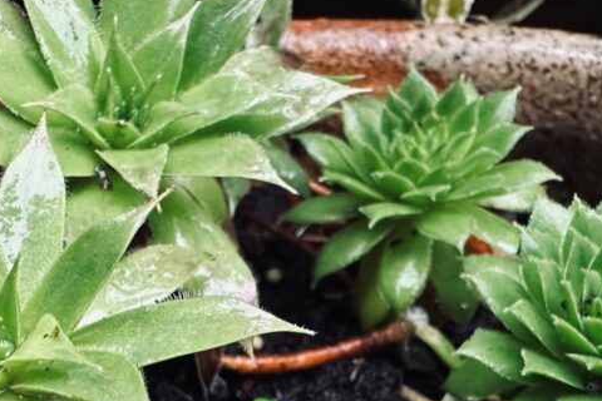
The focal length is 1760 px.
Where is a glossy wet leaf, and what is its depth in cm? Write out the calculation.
Position in the image: (179, 327)
Opposite edges: (72, 337), (305, 330)
Size in pixels = √((305 - 72)² + (337 - 330)²) = 233 px
Actual size ≈ 4.2 cm
Distance = focal length · actual size / size in pixels = 1760 · 4.2 / 233 = 31.7 cm
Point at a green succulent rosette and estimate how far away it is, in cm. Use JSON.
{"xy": [117, 80], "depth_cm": 36.8}
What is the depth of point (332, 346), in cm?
43.2
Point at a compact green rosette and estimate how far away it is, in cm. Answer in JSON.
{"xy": [21, 342], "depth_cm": 31.3}
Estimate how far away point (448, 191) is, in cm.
40.3
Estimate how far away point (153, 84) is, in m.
0.370
